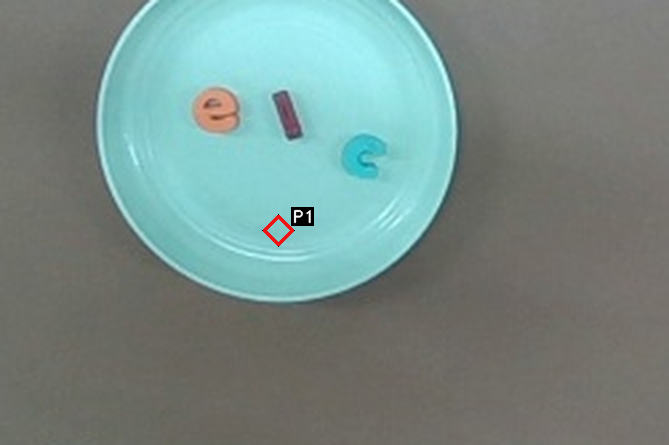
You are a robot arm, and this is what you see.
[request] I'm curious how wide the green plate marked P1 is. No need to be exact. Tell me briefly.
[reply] 20 cm
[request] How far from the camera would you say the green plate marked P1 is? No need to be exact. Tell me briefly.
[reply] Roughly 60 cm from the viewpoint.
